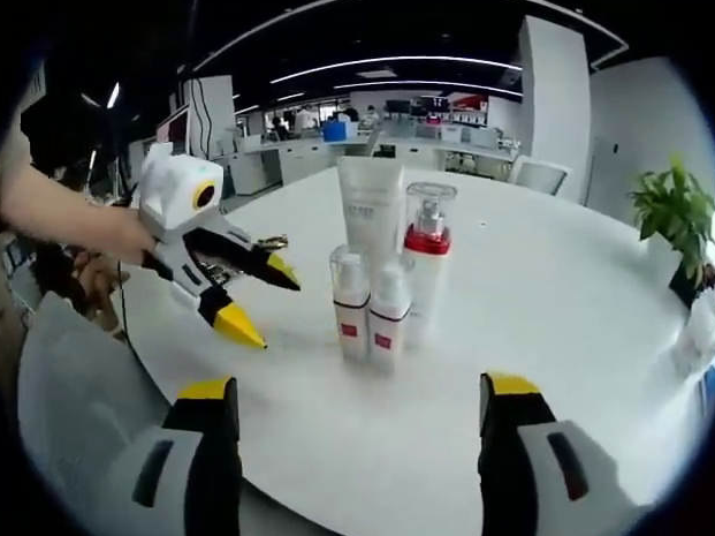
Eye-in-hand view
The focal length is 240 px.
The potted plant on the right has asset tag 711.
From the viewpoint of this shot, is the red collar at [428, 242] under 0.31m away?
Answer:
Yes
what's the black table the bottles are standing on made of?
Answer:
can't tell, but the table is white
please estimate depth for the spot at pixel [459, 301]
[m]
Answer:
0.309
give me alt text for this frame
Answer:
Fisheye view of a group of cosmetic bottles and a tube on a white table in an office, with a hand-held gripper reaching in from the left.
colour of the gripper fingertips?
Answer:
yellow
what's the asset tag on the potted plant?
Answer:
711
